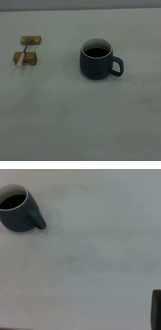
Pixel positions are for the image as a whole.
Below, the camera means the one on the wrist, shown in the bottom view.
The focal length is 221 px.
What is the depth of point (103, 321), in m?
0.453
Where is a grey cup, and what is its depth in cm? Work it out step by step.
Position in the image: (16, 211)
Edges: (4, 185), (27, 230)
Size in pixels = √((27 − 4)² + (230 − 185)²) = 51 px
True size ≈ 11.5 cm
Distance from the camera = focal length × true size ÷ size in pixels = 221 × 11.5 ÷ 51 = 49.8 cm
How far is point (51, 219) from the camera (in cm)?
57.3
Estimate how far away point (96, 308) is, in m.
0.465
